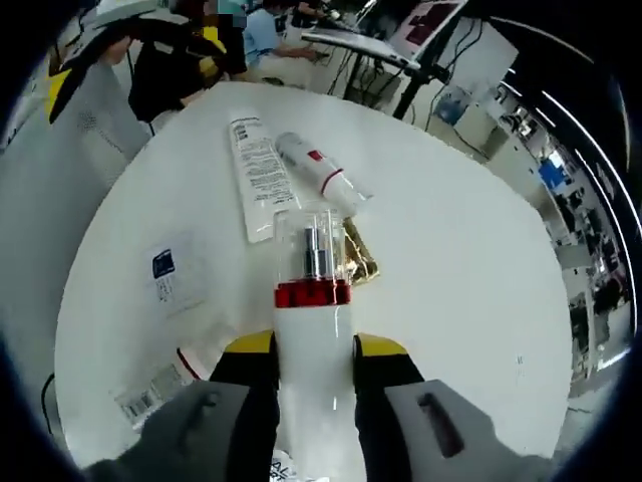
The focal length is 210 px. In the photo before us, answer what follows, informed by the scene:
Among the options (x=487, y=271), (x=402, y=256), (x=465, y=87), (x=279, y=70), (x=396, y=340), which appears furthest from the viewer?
(x=465, y=87)

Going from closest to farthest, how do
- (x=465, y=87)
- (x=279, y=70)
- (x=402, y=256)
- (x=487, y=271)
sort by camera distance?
(x=402, y=256) → (x=487, y=271) → (x=279, y=70) → (x=465, y=87)

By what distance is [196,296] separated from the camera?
140mm

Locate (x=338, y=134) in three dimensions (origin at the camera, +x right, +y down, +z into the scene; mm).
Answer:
(31, -161, 288)

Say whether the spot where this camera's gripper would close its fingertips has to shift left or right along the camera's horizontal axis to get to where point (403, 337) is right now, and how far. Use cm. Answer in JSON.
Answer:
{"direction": "right", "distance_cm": 6.4}

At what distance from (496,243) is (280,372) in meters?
0.373

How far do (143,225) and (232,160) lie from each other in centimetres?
12.2

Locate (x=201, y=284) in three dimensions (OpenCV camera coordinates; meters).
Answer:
(-0.092, 0.034, 0.146)

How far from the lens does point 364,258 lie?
0.192 metres

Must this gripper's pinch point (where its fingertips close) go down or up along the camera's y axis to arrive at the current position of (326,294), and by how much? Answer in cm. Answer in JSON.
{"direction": "up", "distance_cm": 3.2}

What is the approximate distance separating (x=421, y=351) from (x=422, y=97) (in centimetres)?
204.6

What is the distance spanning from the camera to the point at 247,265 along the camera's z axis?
6.46 inches

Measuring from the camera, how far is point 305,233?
0.317 ft

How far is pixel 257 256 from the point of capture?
17.0cm

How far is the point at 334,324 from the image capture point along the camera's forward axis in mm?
88

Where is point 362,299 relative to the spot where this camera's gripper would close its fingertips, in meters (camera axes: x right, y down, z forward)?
(0.026, -0.006, 0.045)

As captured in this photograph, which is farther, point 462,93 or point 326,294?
point 462,93

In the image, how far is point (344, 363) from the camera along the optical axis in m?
0.085

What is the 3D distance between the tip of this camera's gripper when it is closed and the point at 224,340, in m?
0.081

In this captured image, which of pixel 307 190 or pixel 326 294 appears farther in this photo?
pixel 307 190

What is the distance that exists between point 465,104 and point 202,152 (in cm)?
388.3

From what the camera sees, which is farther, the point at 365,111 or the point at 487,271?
the point at 365,111

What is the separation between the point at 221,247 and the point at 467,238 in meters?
0.307

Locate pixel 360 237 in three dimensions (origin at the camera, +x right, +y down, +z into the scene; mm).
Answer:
(41, -4, 203)

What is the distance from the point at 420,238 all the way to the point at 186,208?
0.252 m

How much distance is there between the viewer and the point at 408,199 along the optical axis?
251mm

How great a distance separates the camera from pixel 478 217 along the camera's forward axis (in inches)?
11.21
